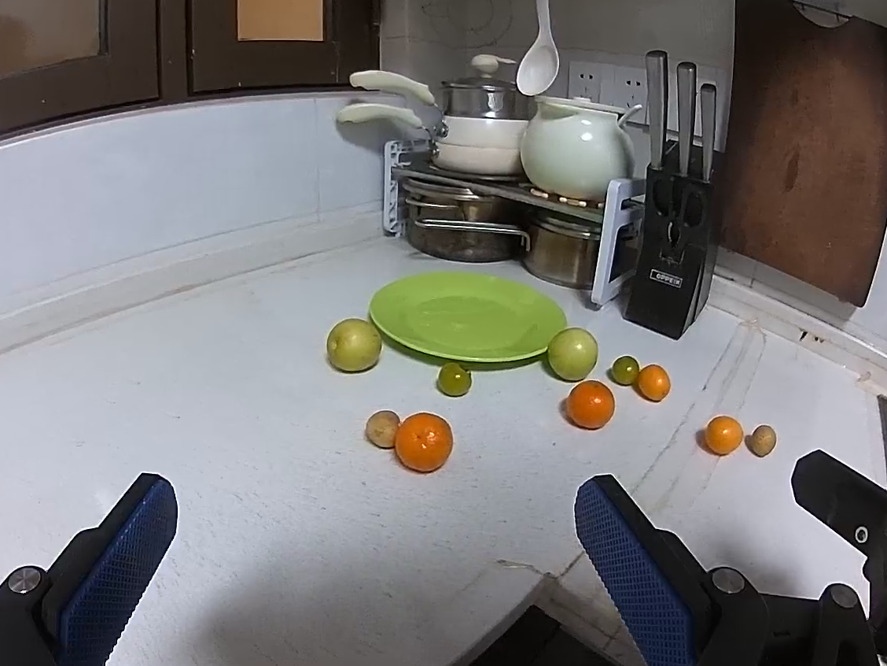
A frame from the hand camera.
(1) The green plate located at (453, 315) is the goal; which way does the large orange located at (422, 439) move relative to the camera: farther or closer?
Solution: farther
(2) For the large orange located at (422, 439), the stationary target, which direction must the black knife block located at (671, 279) be moved horizontally in the image?
Solution: left
(3) Okay, so there's the large orange located at (422, 439). Is the black knife block located at (671, 279) closer to the camera than that, or farther?
Solution: farther
